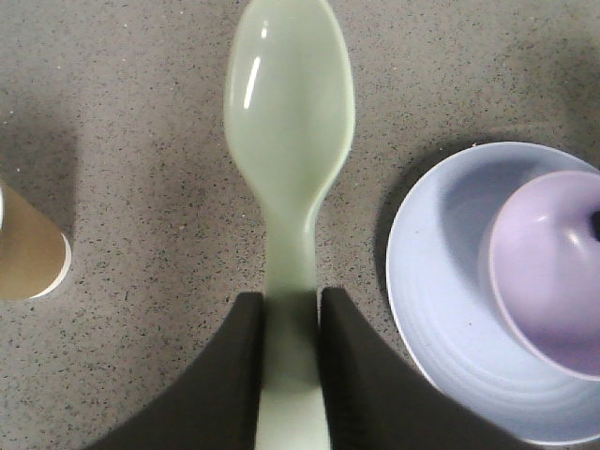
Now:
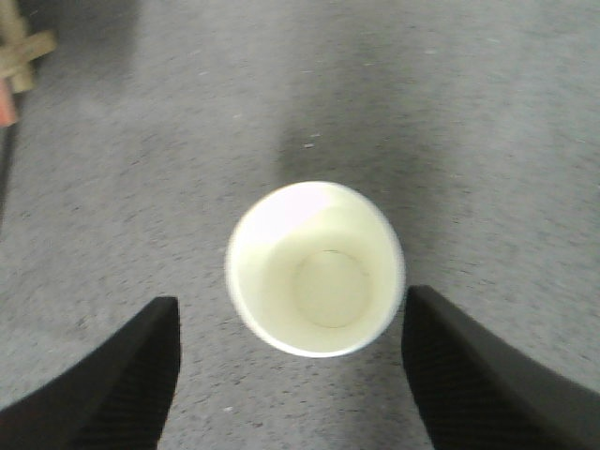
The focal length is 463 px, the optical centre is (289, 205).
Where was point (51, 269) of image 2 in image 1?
out of view
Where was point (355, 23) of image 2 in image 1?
out of view
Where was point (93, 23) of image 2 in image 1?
out of view
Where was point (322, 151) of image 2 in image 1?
[20, 121]
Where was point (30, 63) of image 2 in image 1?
out of view
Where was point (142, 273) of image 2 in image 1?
out of view
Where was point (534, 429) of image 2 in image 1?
on the gripper
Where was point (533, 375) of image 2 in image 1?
on the gripper
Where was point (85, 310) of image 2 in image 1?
out of view
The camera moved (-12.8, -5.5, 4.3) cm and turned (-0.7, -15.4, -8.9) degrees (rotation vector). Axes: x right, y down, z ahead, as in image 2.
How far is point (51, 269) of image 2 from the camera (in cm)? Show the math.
In image 1: out of view, so can't triangulate
Estimated depth ≈ 39.7 cm
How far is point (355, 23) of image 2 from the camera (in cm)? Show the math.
In image 1: out of view, so can't triangulate
Estimated depth ≈ 42.3 cm
